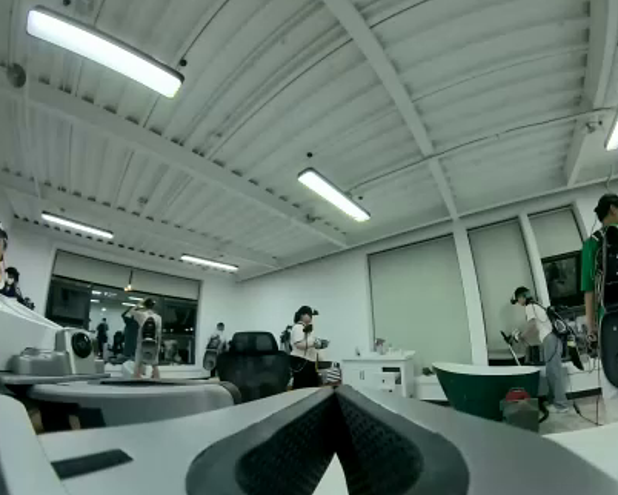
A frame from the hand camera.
Say which is more distant from the camera: point (501, 151) or point (291, 269). Point (291, 269)
how far away is point (514, 298) from the camera in this shot 2.24 m
Length of the straight line joining point (346, 283) and point (232, 71)? 3.51 m
Please determine whether point (132, 214) is closer to the camera than point (226, 80). No
